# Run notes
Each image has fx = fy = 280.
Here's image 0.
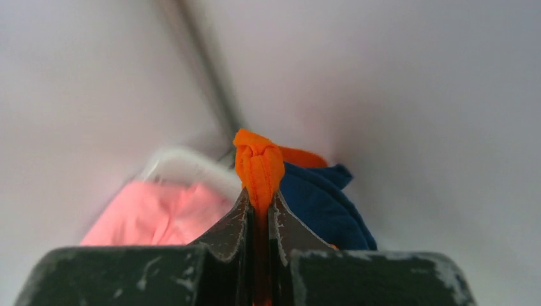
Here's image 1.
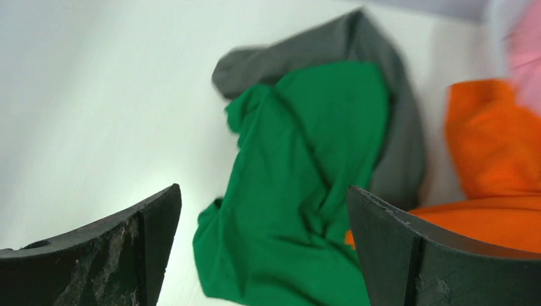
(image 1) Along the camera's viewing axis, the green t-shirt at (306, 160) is 11.9 in out.
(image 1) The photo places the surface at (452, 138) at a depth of 11.1 in.
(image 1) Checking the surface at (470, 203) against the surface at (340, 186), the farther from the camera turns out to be the surface at (340, 186).
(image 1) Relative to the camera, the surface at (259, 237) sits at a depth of 13.4 in.
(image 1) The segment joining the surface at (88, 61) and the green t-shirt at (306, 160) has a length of 16.4 in.
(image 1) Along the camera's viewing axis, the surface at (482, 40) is 14.6 in out.
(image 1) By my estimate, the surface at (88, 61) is 18.3 in from the camera.
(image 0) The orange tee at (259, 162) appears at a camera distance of 4.8 in.
